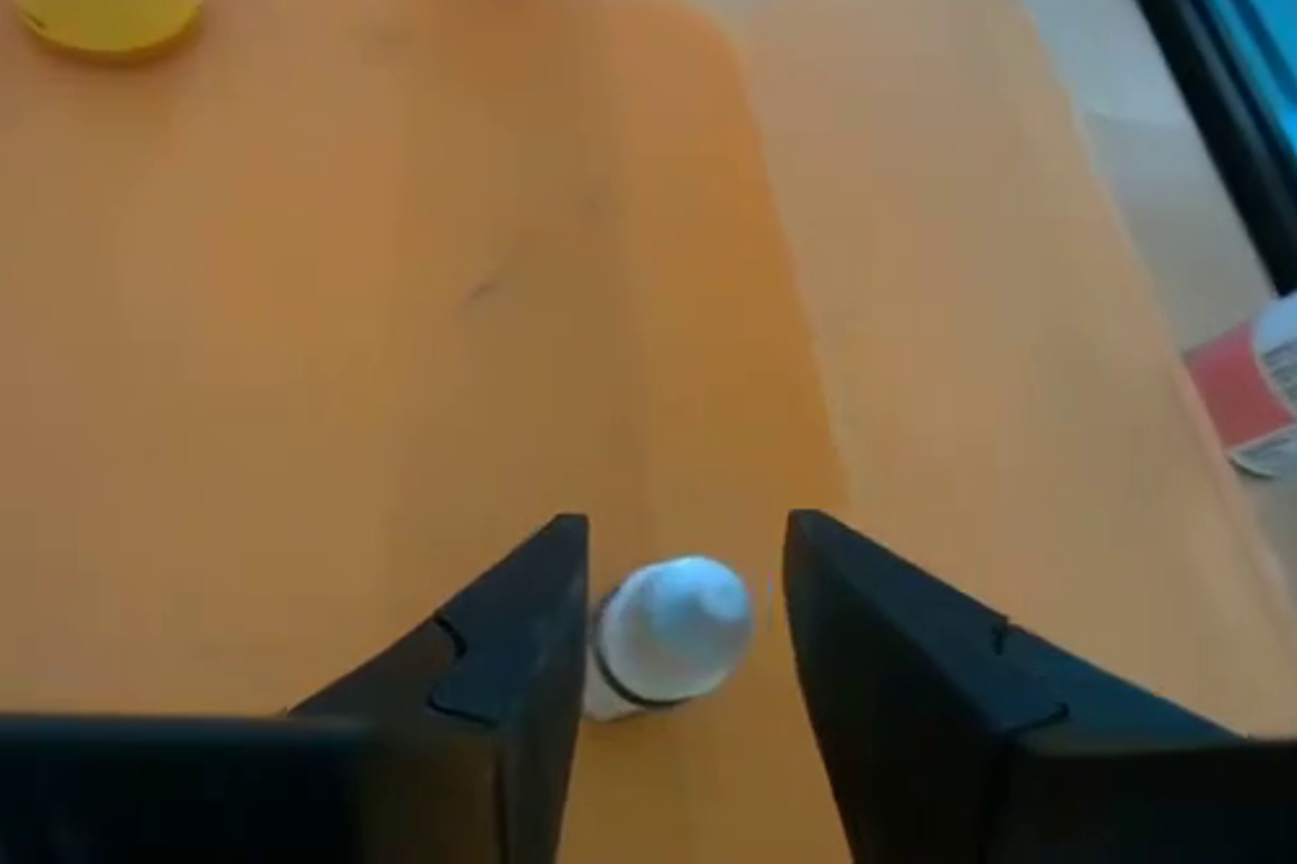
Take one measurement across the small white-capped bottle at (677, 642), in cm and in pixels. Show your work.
Physical size ≈ 1.8 cm
Edges: (657, 561), (691, 698)
Size in the image = √((691 - 657)² + (698 - 561)²) = 141 px
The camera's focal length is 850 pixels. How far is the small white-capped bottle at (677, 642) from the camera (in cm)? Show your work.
Distance = focal length × physical size / size in the image = 850 × 1.8 / 141 = 10.9 cm
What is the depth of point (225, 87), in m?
0.17
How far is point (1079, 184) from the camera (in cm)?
22.9
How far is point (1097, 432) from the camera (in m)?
0.19
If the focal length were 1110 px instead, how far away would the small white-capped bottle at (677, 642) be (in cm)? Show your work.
Distance = focal length × physical size / size in the image = 1110 × 1.8 / 141 = 14.2 cm
